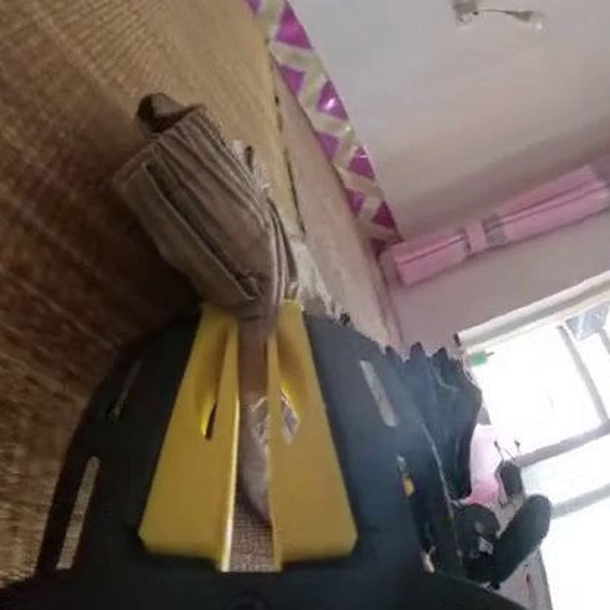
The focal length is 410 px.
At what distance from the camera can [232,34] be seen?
1227mm

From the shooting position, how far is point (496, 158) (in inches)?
123.67

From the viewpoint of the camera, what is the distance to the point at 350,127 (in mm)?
2828

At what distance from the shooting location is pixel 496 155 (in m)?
3.12

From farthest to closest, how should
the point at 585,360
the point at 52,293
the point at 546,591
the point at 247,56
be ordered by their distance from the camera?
the point at 585,360 → the point at 546,591 → the point at 247,56 → the point at 52,293

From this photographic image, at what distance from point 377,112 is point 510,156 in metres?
1.26

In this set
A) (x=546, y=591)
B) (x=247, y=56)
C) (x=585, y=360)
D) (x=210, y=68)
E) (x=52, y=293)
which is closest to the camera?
(x=52, y=293)

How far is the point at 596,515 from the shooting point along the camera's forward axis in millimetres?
2222

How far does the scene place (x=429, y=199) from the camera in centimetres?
343.2

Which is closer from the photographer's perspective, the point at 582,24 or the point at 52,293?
the point at 52,293

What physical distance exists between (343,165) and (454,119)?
36.71 inches

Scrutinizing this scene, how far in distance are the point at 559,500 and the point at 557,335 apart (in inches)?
50.40

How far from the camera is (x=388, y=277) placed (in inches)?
142.30

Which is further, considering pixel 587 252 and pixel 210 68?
pixel 587 252

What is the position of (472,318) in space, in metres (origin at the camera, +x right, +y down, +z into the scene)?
(1.329, 0.105, 3.159)

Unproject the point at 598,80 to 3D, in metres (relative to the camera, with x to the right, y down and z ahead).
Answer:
(2.408, -1.750, 2.577)

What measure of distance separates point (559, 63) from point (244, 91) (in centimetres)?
282.1

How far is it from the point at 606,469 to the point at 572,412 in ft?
1.65

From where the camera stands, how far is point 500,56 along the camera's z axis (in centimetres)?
246.7

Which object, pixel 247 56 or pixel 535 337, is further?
pixel 535 337

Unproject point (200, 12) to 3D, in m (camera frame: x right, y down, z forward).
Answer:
(-0.259, -0.778, 0.914)

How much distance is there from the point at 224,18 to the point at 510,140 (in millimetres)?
2693

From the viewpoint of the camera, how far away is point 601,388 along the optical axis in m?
2.67
